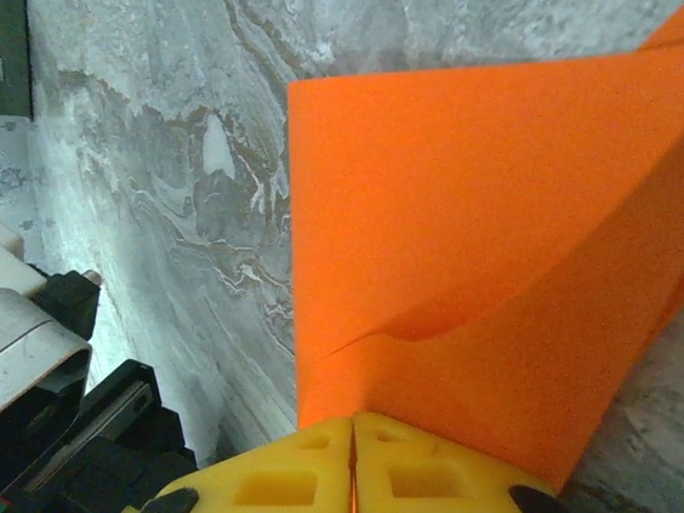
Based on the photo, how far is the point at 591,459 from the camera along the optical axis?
2.41 inches

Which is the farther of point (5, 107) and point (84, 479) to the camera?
point (5, 107)

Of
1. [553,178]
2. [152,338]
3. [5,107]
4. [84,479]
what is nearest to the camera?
[553,178]

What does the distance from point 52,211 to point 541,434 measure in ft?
1.650

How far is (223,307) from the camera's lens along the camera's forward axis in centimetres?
15.3

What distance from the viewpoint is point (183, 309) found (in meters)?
0.186

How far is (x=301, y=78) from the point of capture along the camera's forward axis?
0.324 ft

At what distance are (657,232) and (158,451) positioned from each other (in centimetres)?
17.1

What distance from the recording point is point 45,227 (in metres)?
0.531

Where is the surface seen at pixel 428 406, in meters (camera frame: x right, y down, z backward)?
(0.014, 0.025, -0.077)

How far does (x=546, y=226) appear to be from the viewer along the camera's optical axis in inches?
2.27

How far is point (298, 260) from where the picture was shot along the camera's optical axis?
0.336 feet

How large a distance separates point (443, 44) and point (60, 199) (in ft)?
1.372

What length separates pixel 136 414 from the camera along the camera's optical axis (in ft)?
0.550

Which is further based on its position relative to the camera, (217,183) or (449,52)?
(217,183)

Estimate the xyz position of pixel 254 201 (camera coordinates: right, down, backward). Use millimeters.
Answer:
(-23, -14, -125)

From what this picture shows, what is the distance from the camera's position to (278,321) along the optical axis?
124 mm

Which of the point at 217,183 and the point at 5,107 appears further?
the point at 5,107

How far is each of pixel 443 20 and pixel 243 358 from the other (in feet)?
0.367

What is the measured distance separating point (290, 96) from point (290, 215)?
0.027m

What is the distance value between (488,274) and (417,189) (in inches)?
0.67

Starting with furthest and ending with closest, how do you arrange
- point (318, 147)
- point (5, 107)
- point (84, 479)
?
point (5, 107) > point (84, 479) > point (318, 147)

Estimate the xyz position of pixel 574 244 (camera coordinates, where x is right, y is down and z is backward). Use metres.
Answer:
(0.027, -0.001, -0.055)
